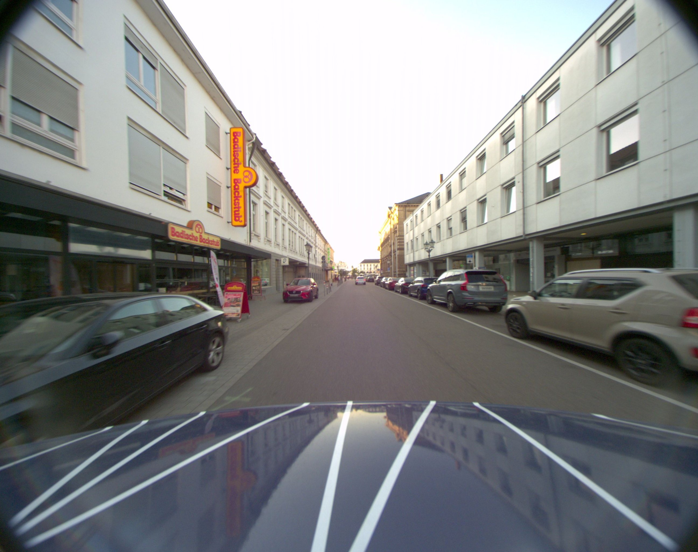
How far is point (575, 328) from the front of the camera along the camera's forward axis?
427cm

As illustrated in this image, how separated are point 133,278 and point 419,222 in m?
34.3

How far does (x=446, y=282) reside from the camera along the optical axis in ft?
36.7

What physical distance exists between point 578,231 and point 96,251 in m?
18.6

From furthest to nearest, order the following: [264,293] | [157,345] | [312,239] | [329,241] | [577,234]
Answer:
[329,241] → [312,239] → [264,293] → [577,234] → [157,345]

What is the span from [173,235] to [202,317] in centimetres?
508

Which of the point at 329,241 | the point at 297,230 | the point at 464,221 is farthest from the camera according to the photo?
the point at 329,241

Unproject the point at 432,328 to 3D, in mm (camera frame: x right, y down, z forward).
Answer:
(2498, 1524, 7492)

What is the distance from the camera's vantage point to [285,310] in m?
12.4

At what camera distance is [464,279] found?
30.6ft

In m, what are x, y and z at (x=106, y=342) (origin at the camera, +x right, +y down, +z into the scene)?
(-3.34, 0.87, 3.36)

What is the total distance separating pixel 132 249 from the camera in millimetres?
8119

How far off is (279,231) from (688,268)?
969 inches

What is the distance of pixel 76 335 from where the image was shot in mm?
3210

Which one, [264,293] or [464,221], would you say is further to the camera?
[464,221]

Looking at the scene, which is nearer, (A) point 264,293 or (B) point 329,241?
(A) point 264,293

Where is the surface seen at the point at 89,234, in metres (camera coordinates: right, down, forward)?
(-7.18, -1.22, 6.74)

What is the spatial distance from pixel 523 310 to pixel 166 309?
6.84m

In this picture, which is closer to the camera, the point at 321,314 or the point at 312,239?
the point at 321,314

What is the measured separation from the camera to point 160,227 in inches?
344

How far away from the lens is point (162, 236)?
7.29 meters

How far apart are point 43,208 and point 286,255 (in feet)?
73.2

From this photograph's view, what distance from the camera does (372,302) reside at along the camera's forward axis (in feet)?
48.1
